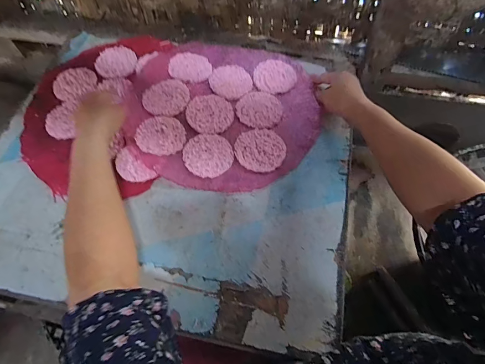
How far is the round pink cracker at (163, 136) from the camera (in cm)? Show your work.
Edges: (134, 137), (186, 137)
Real size ≈ 8.7 cm
Apparent size = 186 - 134 = 52 px
Focal length ≈ 330 px
Depth = focal length * real size / apparent size = 330 * 8.7 / 52 = 55.2 cm
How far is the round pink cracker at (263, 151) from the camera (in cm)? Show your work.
Edges: (233, 151), (286, 151)
Real size ≈ 8.6 cm
Apparent size = 286 - 233 = 53 px
Depth = focal length * real size / apparent size = 330 * 8.6 / 53 = 53.5 cm
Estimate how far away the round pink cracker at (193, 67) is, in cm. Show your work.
Edges: (169, 62), (212, 72)
Real size ≈ 8.4 cm
Apparent size = sqrt((212 - 169)^2 + (72 - 62)^2) = 44 px
Depth = focal length * real size / apparent size = 330 * 8.4 / 44 = 63.0 cm
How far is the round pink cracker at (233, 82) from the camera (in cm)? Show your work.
Edges: (208, 82), (252, 82)
Real size ≈ 8.3 cm
Apparent size = 252 - 208 = 44 px
Depth = focal length * real size / apparent size = 330 * 8.3 / 44 = 62.3 cm
